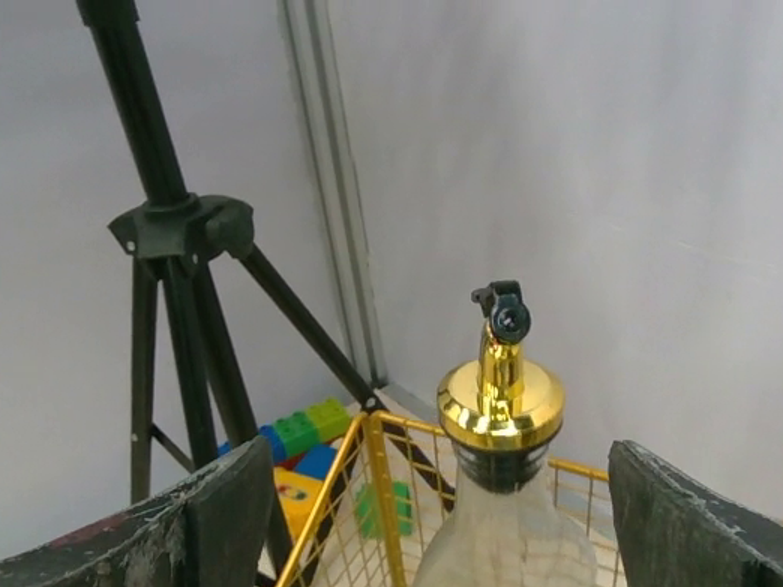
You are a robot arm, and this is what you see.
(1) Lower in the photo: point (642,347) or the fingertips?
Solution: The fingertips.
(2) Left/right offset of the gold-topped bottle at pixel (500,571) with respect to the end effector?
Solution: Right 17 millimeters.
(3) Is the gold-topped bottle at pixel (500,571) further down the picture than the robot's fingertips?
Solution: Yes.
